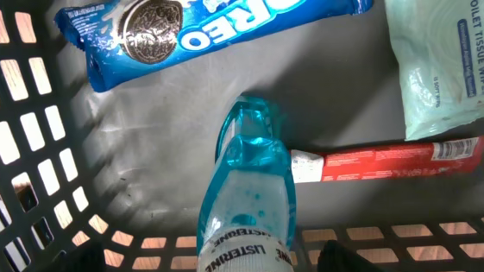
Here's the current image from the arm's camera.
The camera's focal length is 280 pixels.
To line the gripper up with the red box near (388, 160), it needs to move 5.5 inches right.
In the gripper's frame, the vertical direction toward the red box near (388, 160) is down.
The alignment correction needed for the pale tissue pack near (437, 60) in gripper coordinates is 5.7 inches right and 1.9 inches up.
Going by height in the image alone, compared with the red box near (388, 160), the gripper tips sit lower.
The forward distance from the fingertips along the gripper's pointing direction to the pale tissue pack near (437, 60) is 4.5 inches.
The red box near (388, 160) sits 8.6 inches from the camera.
